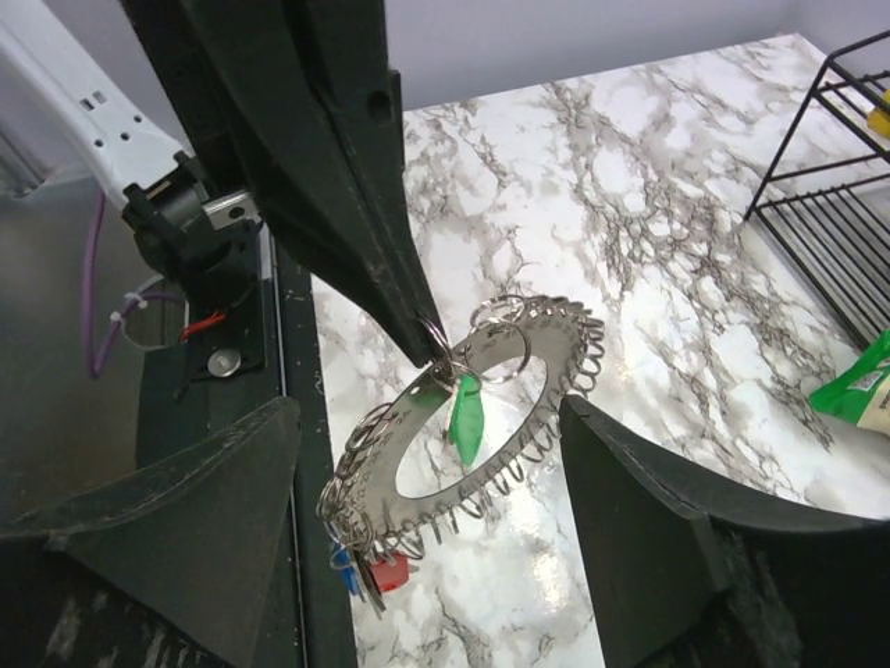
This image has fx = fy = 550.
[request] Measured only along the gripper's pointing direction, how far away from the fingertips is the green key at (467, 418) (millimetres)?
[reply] 17 millimetres more.
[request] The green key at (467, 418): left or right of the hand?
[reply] My answer: right.
